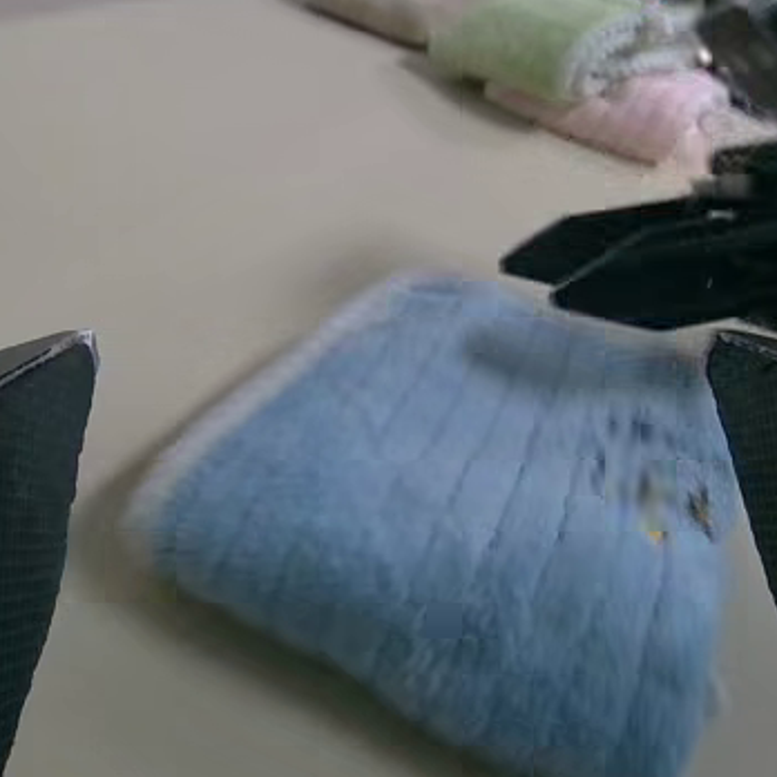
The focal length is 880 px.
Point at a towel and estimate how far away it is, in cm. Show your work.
Location: (465, 499)
Edges: (244, 387), (718, 623)
Size in pixels = √((718 − 244)² + (623 − 387)²) = 530 px
True size ≈ 12.4 cm
Distance = focal length × true size ÷ size in pixels = 880 × 12.4 ÷ 530 = 20.6 cm
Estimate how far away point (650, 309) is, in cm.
26.1
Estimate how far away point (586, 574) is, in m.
0.18
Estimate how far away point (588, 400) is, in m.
0.25
